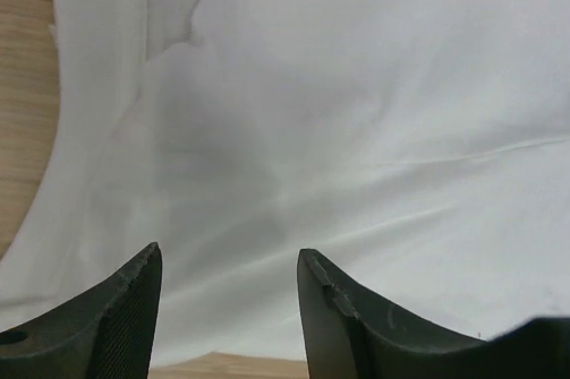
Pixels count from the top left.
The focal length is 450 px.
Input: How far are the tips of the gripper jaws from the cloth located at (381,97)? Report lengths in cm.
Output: About 8.1 centimetres from the cloth located at (381,97).
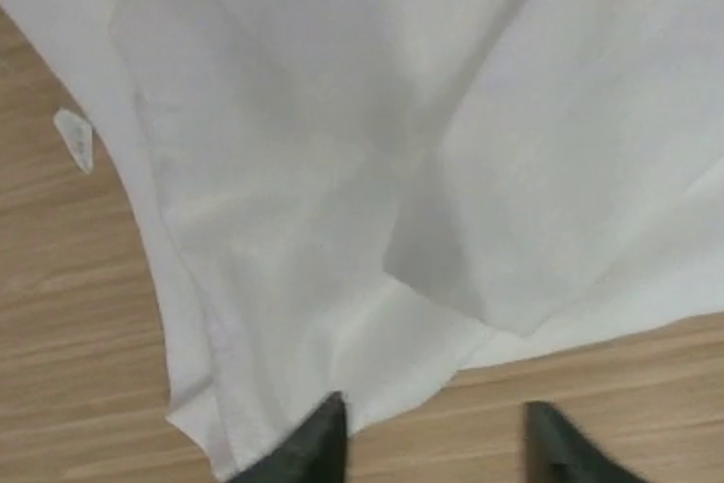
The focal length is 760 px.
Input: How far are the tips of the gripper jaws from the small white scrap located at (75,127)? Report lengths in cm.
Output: About 11.9 centimetres from the small white scrap located at (75,127).
